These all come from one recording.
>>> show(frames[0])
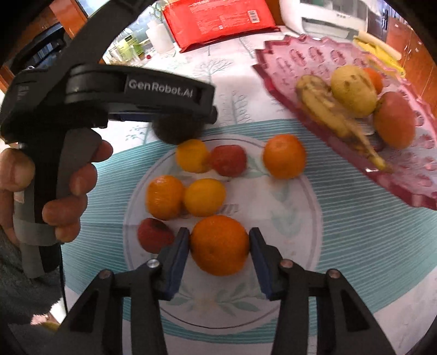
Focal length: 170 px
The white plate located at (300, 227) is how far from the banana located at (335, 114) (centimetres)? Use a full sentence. A string stretched from the banana located at (335, 114) to the white plate located at (300, 227) would measure 9.5cm.
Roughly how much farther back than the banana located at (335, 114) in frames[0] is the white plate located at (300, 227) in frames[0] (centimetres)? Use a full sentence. With the banana located at (335, 114) in frames[0] set to zero depth, the white plate located at (300, 227) in frames[0] sits at 3.9cm.
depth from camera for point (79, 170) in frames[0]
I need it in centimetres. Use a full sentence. The z-distance from the camera to point (79, 170) in frames[0] is 8.1cm.
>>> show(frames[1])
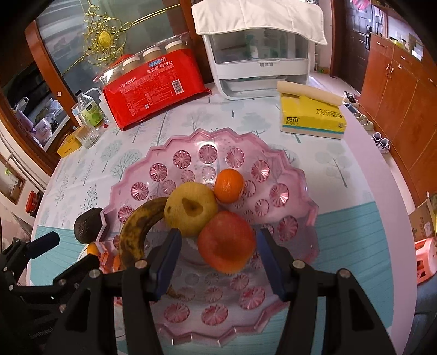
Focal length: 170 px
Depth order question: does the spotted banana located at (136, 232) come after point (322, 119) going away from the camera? No.
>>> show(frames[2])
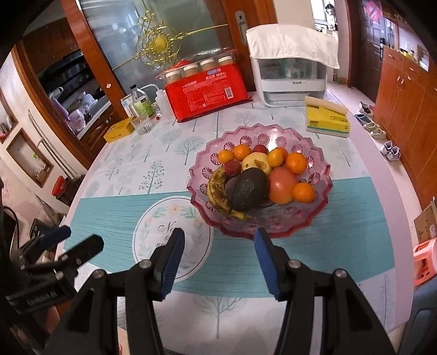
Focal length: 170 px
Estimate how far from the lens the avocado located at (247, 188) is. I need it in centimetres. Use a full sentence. Seen from the camera, the avocado located at (247, 188) lies at a depth of 26.9cm.
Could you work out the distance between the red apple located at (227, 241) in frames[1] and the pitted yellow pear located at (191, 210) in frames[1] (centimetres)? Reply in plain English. Straight-line distance, the red apple located at (227, 241) in frames[1] to the pitted yellow pear located at (191, 210) in frames[1]: 6.1cm.
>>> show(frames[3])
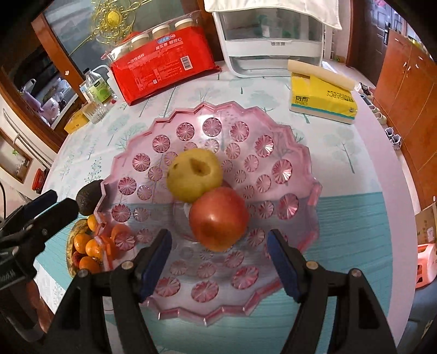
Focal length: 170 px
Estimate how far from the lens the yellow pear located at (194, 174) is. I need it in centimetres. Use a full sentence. From the lens, the yellow pear located at (194, 174) is about 18.8cm away.
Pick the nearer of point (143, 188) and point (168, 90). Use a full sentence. Between point (168, 90) and point (143, 188), the nearer to the camera turns out to be point (143, 188).
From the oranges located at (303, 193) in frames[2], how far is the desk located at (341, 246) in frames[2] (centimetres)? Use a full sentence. From the oranges located at (303, 193) in frames[2] to the desk located at (341, 246) in frames[2] it is 13.7cm.
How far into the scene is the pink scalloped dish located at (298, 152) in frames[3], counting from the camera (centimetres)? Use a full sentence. Along the camera's viewing axis, the pink scalloped dish located at (298, 152) in frames[3] is 16.5cm out.
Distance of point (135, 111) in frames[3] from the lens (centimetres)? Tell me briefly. The camera is separated from point (135, 111) in frames[3] by 40.2cm.
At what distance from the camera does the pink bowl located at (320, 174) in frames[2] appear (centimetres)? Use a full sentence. By my estimate, the pink bowl located at (320, 174) in frames[2] is 27.4cm from the camera.
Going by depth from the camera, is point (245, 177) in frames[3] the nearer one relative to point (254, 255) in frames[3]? No.
